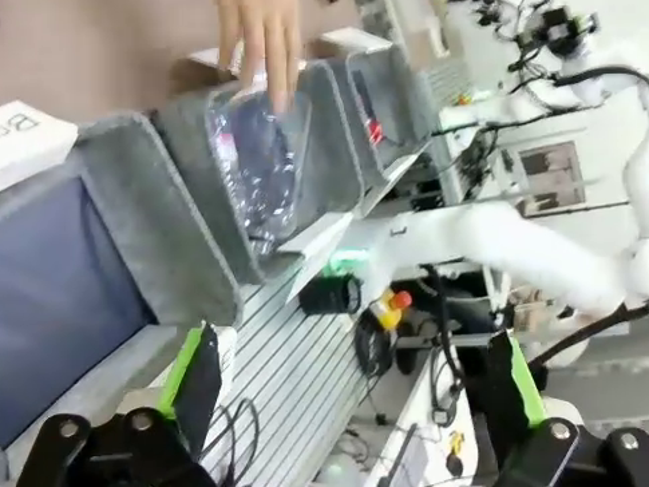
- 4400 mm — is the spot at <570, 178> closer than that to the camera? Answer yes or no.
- yes
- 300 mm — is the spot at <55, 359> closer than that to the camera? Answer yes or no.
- no
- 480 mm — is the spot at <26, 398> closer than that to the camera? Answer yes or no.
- yes
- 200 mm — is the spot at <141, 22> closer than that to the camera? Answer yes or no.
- no
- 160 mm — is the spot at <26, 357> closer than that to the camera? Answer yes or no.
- no
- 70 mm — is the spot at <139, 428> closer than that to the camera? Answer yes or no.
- no
